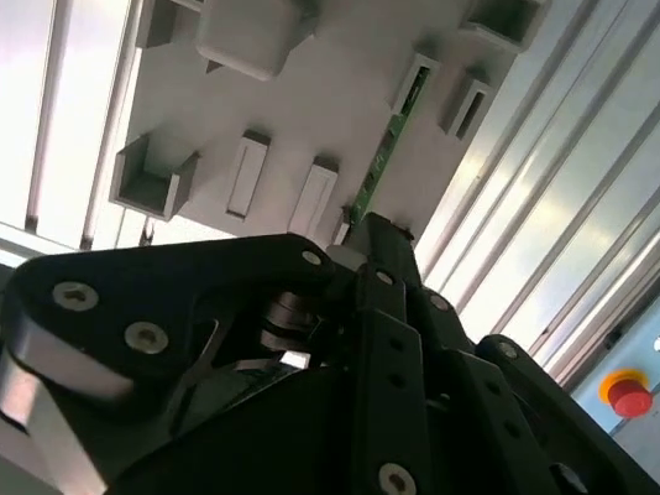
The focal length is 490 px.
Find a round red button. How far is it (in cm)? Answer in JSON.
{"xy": [629, 397], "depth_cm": 36.2}
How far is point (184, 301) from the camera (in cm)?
8.5
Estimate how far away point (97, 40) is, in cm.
29.1
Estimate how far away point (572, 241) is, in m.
0.357
